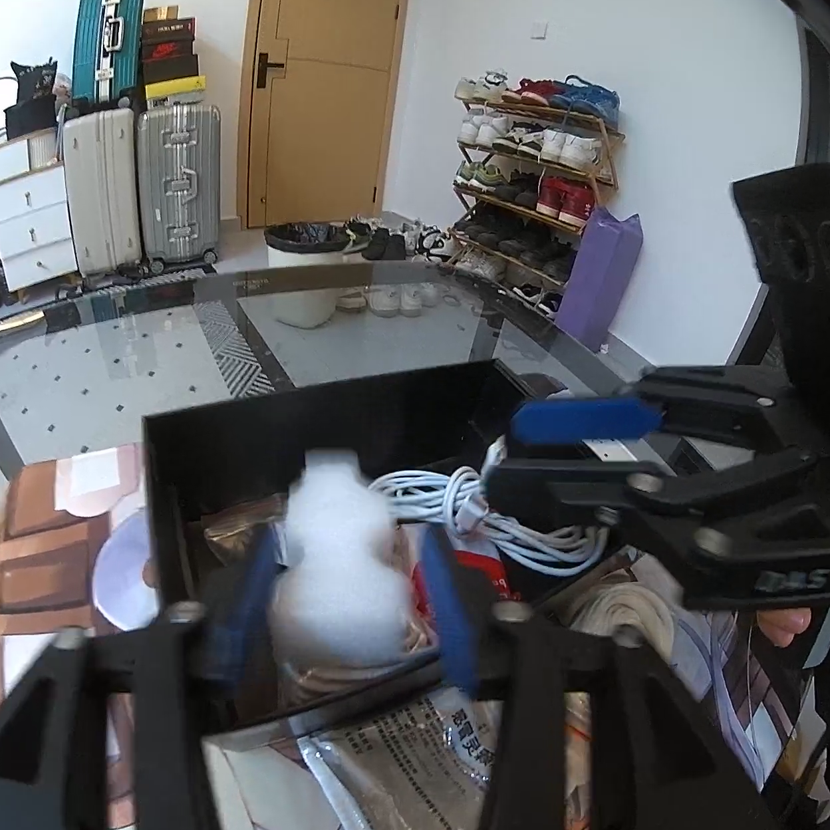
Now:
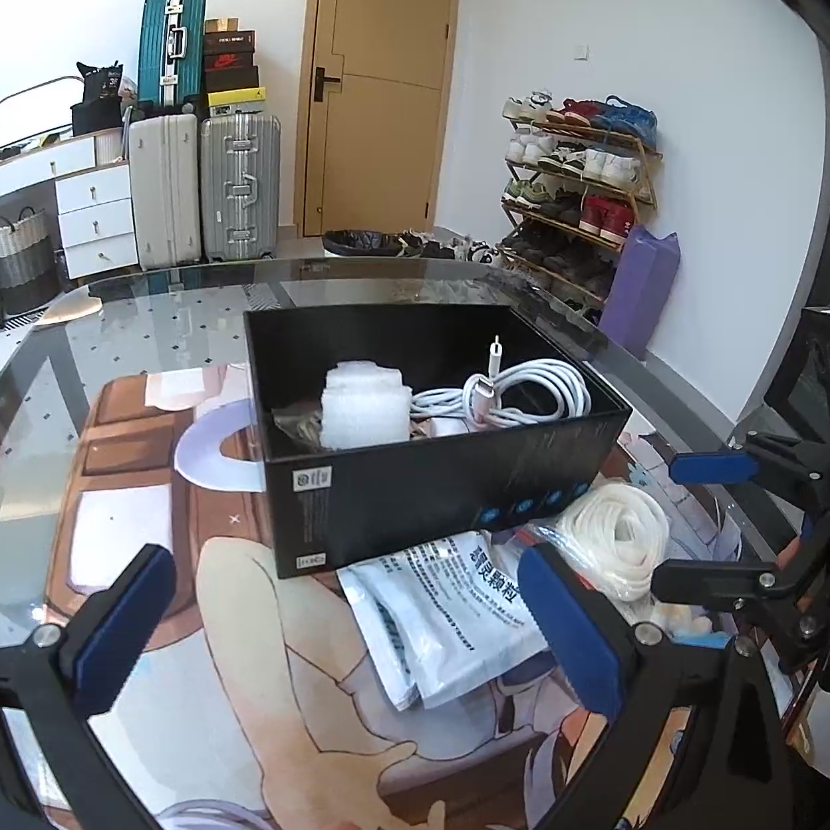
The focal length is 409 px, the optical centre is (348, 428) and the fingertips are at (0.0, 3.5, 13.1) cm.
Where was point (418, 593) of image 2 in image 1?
[393, 775]
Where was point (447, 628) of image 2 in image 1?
[429, 816]
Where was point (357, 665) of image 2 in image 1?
out of view
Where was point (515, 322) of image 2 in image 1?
[501, 375]
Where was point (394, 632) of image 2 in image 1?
[370, 819]
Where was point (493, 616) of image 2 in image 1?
[479, 790]
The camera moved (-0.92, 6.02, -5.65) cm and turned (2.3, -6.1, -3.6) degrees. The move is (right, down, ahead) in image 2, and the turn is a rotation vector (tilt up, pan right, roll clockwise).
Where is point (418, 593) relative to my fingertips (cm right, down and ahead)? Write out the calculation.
In image 1: (393, 775)
Lens distortion: too large to triangulate
Estimated depth: about 15.3 cm
Right of the camera: about 2.8 cm
Down from the camera: about 6.6 cm
Offset = (right, down, depth) - fingertips = (2.8, 6.6, 15.3) - (0.0, 3.5, 13.1) = (2.8, 3.1, 2.2) cm
Would closing now pinch that exact spot? no
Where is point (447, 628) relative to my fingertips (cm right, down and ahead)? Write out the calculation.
In image 1: (429, 816)
Lens distortion: too large to triangulate
Estimated depth: about 13.6 cm
Right of the camera: about 3.7 cm
Down from the camera: about 7.5 cm
Offset = (right, down, depth) - fingertips = (3.7, 7.5, 13.6) - (0.0, 3.5, 13.1) = (3.7, 4.0, 0.5) cm
Would closing now pinch that exact spot? no
